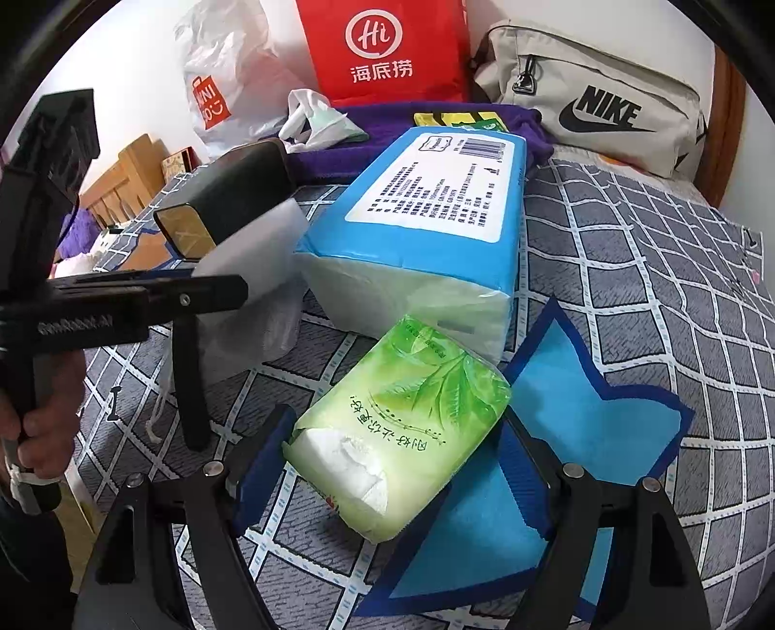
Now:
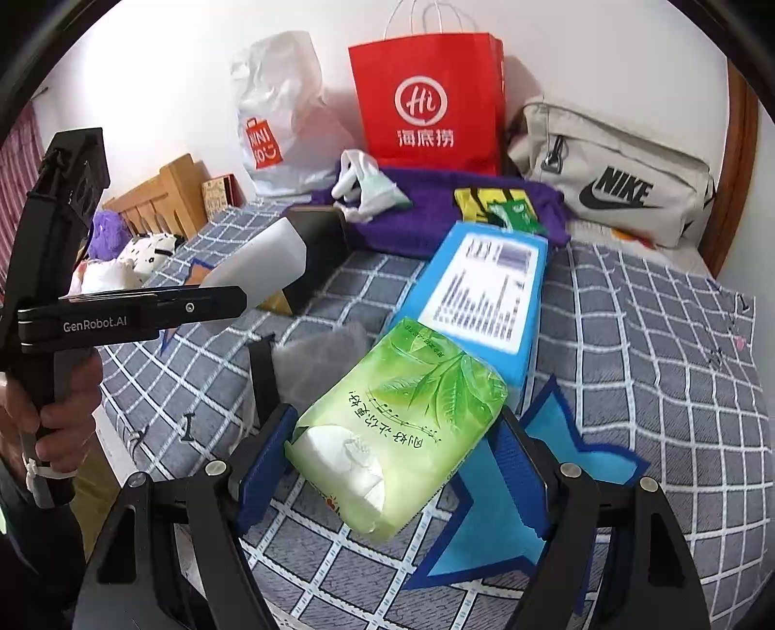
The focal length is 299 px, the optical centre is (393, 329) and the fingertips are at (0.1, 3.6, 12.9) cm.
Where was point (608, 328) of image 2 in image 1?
[614, 242]
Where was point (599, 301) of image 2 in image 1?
[598, 214]
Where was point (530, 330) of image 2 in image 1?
[514, 226]
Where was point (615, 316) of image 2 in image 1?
[621, 229]
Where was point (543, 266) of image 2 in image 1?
[523, 169]
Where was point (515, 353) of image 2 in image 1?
[494, 242]
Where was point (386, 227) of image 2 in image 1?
[334, 153]
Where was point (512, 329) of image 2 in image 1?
[486, 214]
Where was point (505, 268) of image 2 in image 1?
[471, 156]
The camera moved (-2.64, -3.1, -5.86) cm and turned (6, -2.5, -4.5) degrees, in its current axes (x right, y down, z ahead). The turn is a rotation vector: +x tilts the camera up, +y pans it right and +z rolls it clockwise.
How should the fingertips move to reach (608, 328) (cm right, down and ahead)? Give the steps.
Match in image 1: (614, 242)
Lens distortion: too large to triangulate
Estimated depth: about 21.8 cm
Right of the camera: about 19.3 cm
Down from the camera: about -0.1 cm
Offset = (right, down, depth) - fingertips = (19.3, -0.1, 21.8) - (0.1, 3.6, 12.9) = (19.2, -3.7, 8.9) cm
Between the fingers? no
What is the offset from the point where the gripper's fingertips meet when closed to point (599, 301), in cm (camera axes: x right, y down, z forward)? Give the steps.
Match in image 1: (598, 214)
Lens distortion: too large to triangulate
Estimated depth: about 24.2 cm
Right of the camera: about 20.3 cm
Down from the camera: about -2.8 cm
Offset = (right, down, depth) - fingertips = (20.3, -2.8, 24.2) - (0.1, 3.6, 12.9) = (20.2, -6.4, 11.3) cm
Between the fingers? no
